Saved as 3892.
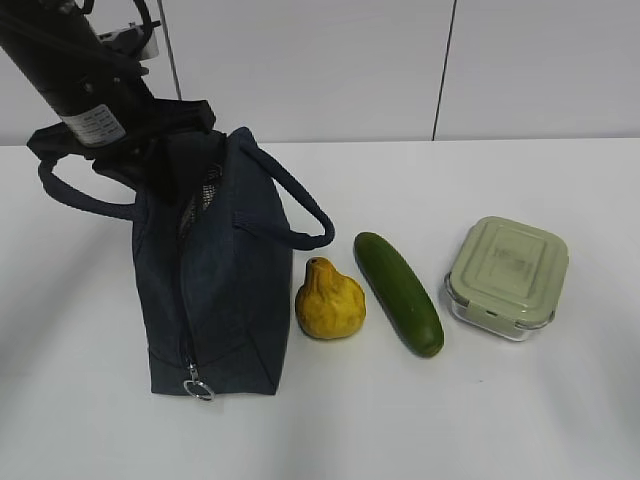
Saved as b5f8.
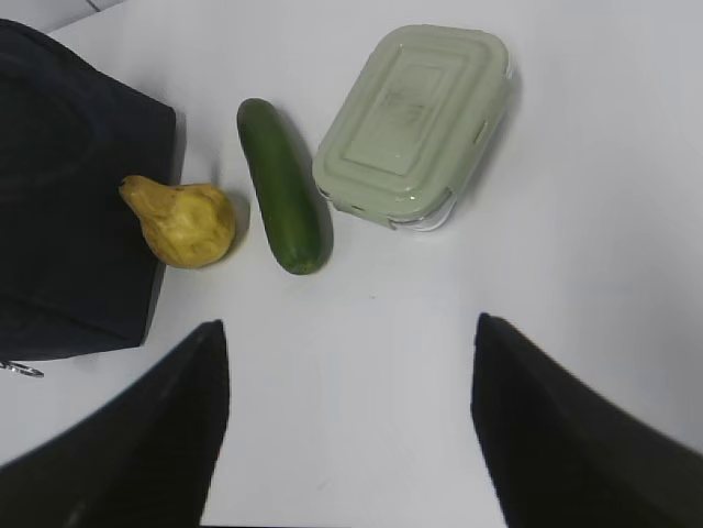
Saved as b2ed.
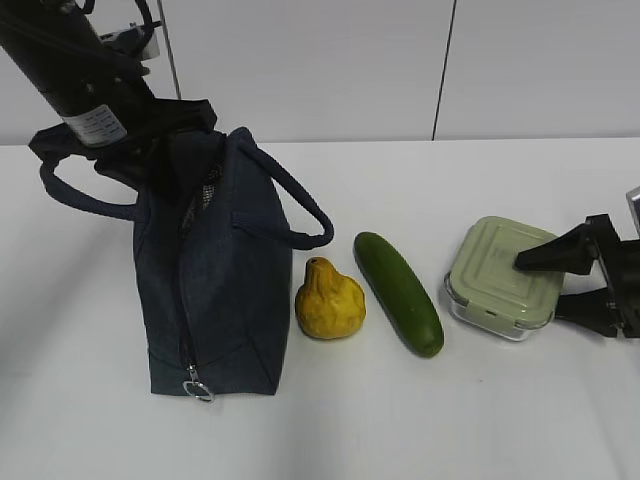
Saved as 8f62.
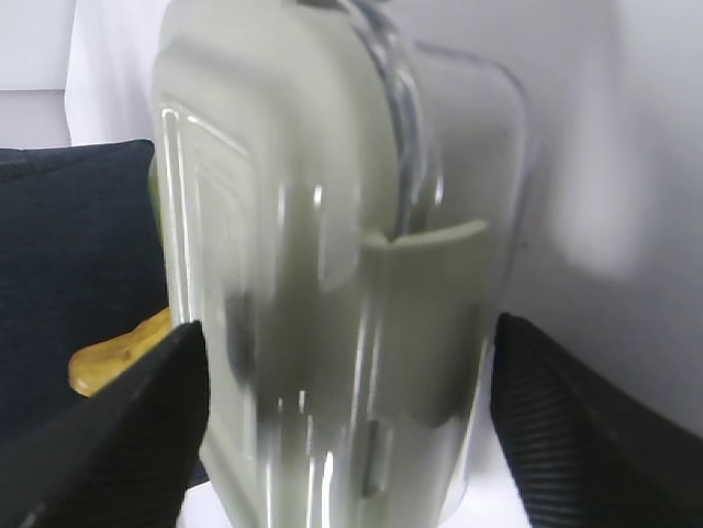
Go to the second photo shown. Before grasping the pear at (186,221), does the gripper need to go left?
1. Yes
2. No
1
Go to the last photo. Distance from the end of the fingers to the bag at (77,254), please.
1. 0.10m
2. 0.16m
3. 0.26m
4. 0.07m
3
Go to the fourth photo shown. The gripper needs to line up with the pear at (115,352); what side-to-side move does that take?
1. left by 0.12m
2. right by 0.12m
1
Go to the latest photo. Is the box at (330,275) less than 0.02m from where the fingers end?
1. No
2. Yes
1
